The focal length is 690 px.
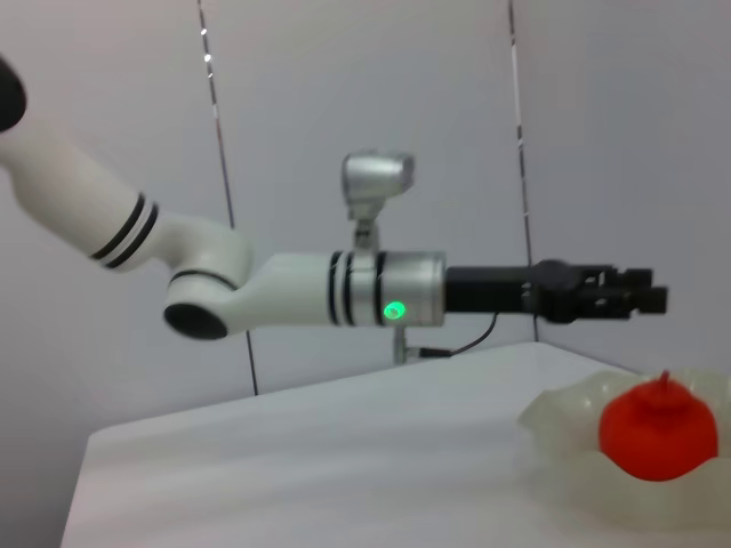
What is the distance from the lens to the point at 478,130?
3.049ft

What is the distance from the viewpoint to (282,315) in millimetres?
510

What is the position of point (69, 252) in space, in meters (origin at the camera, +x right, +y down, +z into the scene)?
(-0.351, -0.026, 0.808)

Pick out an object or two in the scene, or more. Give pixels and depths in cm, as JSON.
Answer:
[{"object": "fruit plate", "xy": [560, 414], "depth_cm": 56.5}, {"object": "orange", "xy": [659, 428], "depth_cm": 50.9}]

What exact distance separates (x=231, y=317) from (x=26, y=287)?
0.404 m

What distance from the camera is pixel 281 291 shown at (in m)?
0.504

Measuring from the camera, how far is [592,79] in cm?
78.2

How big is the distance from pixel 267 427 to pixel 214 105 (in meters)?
0.387

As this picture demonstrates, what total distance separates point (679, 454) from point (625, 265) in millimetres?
321

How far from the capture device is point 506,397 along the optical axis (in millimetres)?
760

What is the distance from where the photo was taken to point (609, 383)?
23.60 inches

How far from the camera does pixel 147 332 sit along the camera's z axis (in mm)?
842

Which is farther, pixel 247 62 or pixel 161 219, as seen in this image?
pixel 247 62

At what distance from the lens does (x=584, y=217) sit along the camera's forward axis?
0.839m

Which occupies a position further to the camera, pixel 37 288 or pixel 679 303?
pixel 37 288

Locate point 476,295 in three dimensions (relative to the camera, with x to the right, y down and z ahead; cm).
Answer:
(7.3, 1.4, 48.7)

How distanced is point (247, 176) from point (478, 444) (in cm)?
43.4

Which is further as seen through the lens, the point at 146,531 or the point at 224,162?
the point at 224,162
